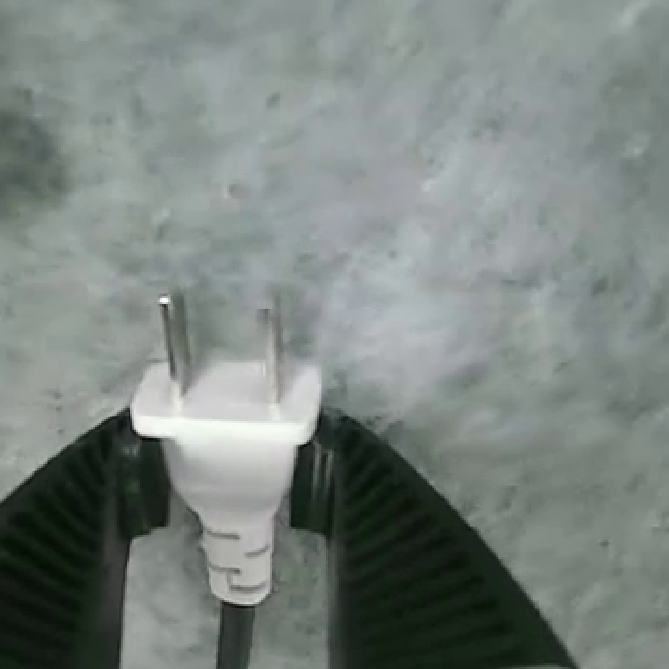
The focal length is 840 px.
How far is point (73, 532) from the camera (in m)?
0.098
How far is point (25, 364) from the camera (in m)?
0.110
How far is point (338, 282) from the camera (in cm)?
11.0
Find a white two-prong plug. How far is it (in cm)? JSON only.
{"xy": [232, 420], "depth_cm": 11.0}
